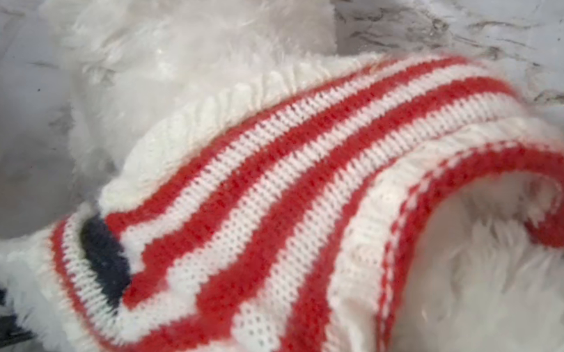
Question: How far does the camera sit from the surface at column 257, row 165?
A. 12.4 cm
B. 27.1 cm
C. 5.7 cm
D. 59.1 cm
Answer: A

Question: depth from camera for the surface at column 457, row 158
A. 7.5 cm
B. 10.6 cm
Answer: B

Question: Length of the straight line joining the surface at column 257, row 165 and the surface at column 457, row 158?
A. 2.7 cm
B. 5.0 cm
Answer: B

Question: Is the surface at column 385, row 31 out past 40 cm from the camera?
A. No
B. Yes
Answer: A

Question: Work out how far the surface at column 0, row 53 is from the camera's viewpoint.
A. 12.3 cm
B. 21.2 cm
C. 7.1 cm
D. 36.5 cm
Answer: D

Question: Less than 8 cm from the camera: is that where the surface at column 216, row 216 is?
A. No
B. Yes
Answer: A

